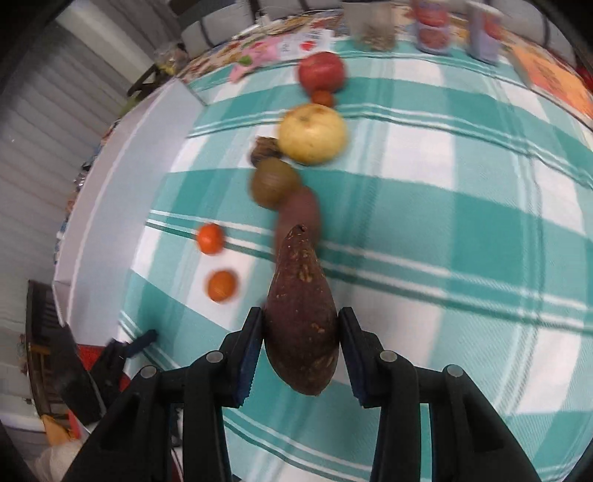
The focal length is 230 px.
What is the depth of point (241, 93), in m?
0.330
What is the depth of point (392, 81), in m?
0.218
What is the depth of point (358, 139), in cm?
20.8
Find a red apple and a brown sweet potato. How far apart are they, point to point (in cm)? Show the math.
Red apple: pixel (322, 71), depth ≈ 20.6 cm
Brown sweet potato: pixel (301, 318), depth ≈ 10.0 cm
Offset across the image ≈ 24.9 cm
Depth offset = 20.6 - 10.0 = 10.6 cm
Distance = sqrt(offset across the image^2 + depth offset^2) = sqrt(24.9^2 + 10.6^2) = 27.1 cm
